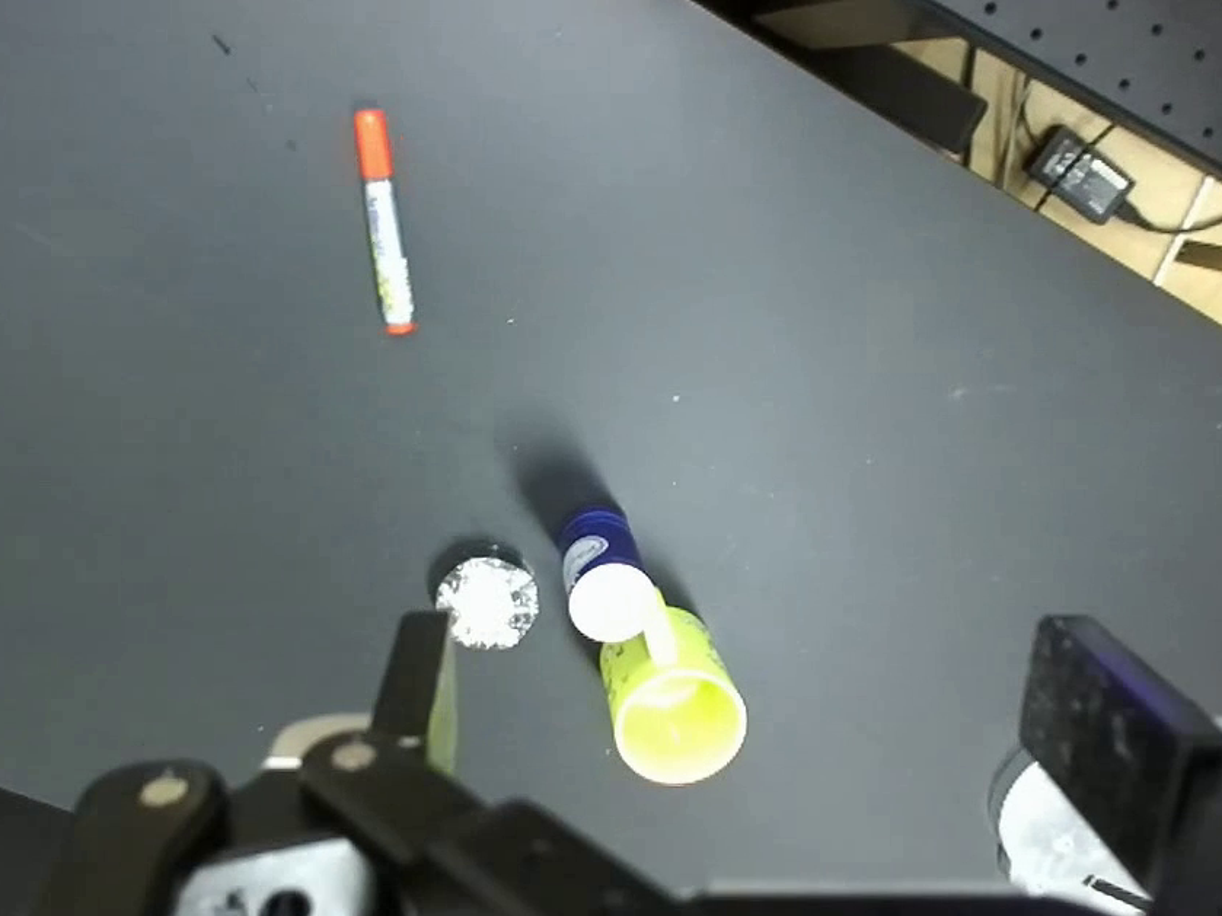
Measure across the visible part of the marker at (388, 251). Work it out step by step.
Real span ≈ 13.1 cm
Edge pixels: (368, 110), (400, 333)
Span in pixels = √((400 − 368)² + (333 − 110)²) = 225 px
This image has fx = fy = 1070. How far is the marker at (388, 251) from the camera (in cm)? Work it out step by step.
Depth = focal length × real span / span in pixels = 1070 × 13.1 / 225 = 62.3 cm
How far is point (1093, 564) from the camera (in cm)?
78.5
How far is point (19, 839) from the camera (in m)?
1.128
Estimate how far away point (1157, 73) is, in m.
0.590
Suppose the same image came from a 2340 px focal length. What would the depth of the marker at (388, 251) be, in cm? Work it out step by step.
Depth = focal length × real span / span in pixels = 2340 × 13.1 / 225 = 136.2 cm
